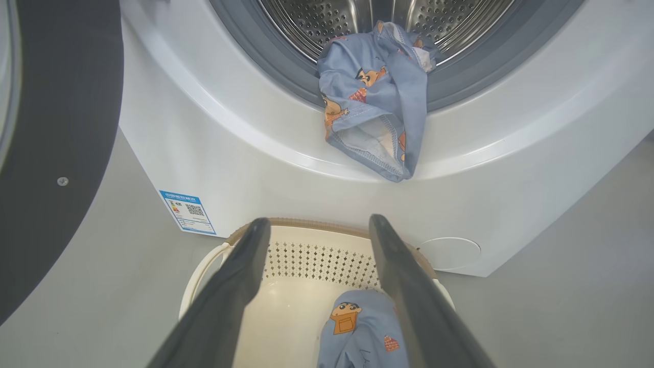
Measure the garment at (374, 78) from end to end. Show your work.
True span ≈ 16.3 cm
Edges: (357, 160), (387, 22)
Span in the image = √((387 - 357)² + (160 - 22)²) = 141 px
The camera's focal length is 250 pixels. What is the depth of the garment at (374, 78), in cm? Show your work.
Distance from the camera = focal length × true span / span in the image = 250 × 16.3 / 141 = 28.9 cm
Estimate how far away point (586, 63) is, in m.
0.217
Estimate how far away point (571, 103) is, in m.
0.236
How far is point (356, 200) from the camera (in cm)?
36.2
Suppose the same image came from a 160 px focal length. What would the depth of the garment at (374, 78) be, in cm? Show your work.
Distance from the camera = focal length × true span / span in the image = 160 × 16.3 / 141 = 18.5 cm
